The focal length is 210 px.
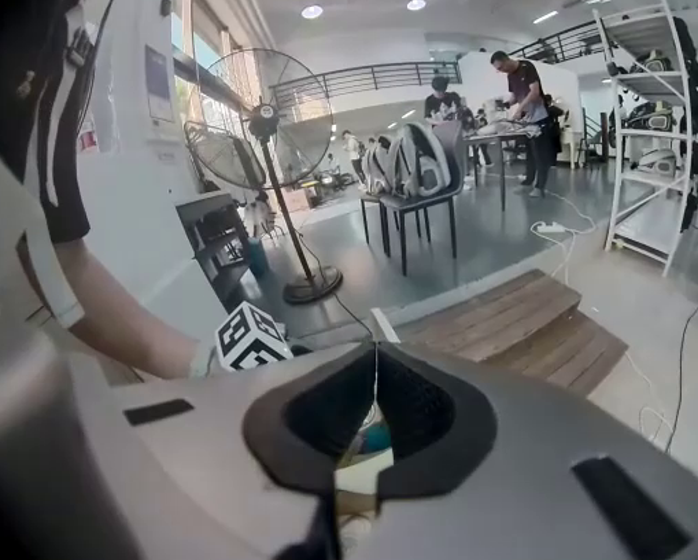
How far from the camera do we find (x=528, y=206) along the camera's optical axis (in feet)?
4.79

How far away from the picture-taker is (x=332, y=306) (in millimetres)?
1168

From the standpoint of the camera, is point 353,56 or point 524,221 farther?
point 353,56

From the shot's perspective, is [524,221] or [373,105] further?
[373,105]

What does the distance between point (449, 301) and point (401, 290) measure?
0.26 m

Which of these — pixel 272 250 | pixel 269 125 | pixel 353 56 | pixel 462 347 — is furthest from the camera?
pixel 353 56

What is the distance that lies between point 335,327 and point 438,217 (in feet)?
4.87

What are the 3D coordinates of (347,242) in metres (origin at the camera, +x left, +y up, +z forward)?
(0.017, 0.354, 1.938)

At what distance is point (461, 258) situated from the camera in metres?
1.16

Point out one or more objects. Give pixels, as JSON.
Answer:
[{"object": "container", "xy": [361, 465]}]

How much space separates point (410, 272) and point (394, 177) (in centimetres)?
57.7

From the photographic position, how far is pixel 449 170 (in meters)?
0.94

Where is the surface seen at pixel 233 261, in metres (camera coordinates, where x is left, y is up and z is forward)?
(1.039, 0.139, 1.787)

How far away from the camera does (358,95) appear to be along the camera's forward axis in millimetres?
4110

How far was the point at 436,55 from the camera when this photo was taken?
3.44 meters

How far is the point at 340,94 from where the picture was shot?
160.36 inches

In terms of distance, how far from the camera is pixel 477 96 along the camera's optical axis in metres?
3.39

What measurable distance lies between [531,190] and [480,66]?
14.618 ft
